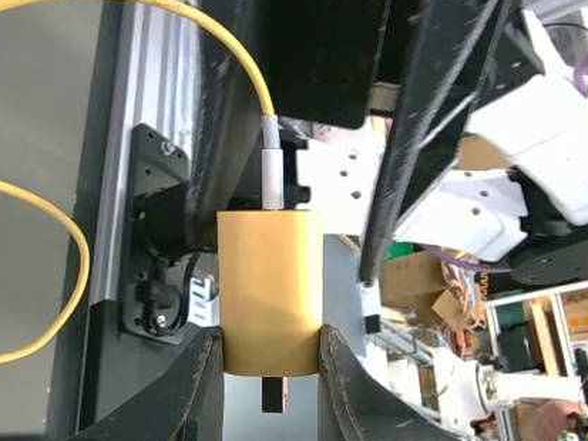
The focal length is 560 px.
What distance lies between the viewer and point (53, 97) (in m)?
0.440

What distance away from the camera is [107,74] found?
1.701 feet

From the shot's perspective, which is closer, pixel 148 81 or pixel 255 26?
pixel 255 26

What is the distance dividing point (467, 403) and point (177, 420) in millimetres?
1088

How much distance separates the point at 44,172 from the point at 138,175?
9.2 cm

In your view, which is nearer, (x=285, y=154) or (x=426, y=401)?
(x=285, y=154)

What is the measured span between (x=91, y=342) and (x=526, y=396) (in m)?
0.901

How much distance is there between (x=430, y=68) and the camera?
14.7 centimetres

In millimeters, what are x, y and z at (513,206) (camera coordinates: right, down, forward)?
(173, -10, 451)

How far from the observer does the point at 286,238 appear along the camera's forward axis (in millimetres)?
136

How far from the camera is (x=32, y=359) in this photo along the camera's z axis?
13.90 inches

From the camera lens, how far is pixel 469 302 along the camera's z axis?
3.188 meters

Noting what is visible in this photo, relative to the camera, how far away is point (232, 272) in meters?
0.138

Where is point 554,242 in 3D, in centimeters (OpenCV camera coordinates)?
(20.3, 1.8, 44.4)

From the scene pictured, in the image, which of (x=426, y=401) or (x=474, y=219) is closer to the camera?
(x=474, y=219)

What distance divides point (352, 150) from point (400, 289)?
2.806 m

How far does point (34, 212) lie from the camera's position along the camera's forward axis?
1.283 ft

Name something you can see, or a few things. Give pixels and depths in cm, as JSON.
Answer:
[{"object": "yellow plug", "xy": [272, 282], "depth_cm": 13.5}]
